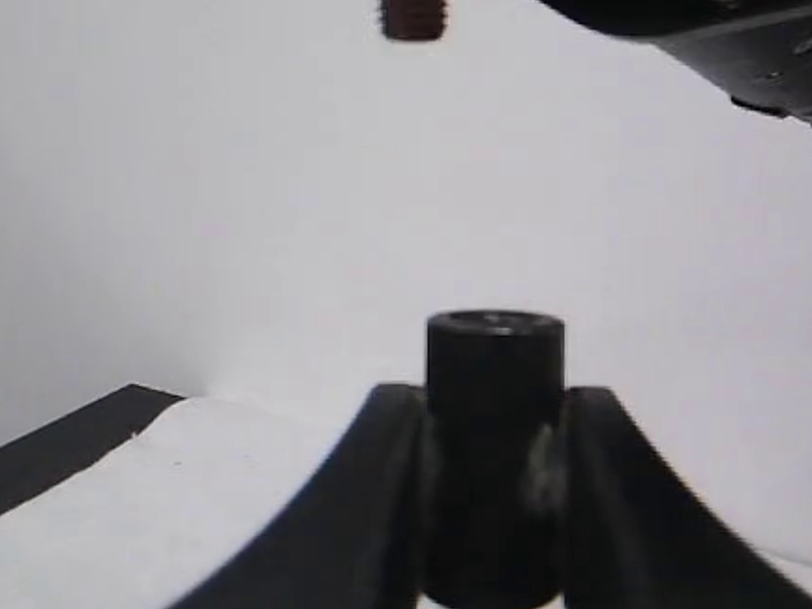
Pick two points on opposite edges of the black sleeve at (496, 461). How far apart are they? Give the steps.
True span ≈ 1.5 cm
Endpoints: (434, 461), (561, 461)
Span in pixels = 561 − 434 = 127 px
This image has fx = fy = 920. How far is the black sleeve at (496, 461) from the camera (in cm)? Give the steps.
Distance = focal length × true span ÷ span in pixels = 920 × 1.5 ÷ 127 = 10.9 cm
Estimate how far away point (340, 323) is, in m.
0.80
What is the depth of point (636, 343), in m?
0.73
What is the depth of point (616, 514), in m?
0.09
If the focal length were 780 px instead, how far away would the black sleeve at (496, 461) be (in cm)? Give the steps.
Distance = focal length × true span ÷ span in pixels = 780 × 1.5 ÷ 127 = 9.2 cm
